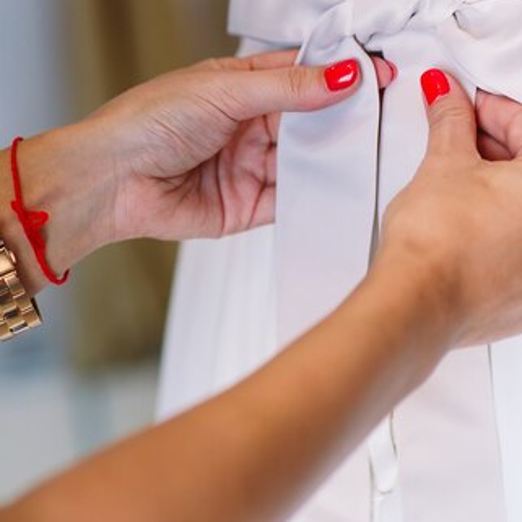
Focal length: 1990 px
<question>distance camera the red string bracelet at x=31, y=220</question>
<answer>86.0 centimeters</answer>
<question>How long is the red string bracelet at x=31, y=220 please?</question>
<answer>6.3 centimeters</answer>
